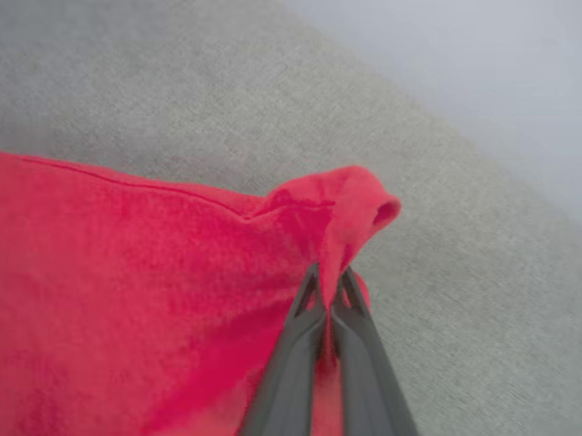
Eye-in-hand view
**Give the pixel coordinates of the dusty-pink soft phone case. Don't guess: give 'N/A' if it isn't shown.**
N/A

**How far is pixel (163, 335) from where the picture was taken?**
About 14.4 cm

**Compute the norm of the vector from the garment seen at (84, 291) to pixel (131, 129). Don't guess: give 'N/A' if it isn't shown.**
About 10.6 cm

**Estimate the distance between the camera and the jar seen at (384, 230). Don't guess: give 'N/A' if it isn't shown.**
N/A

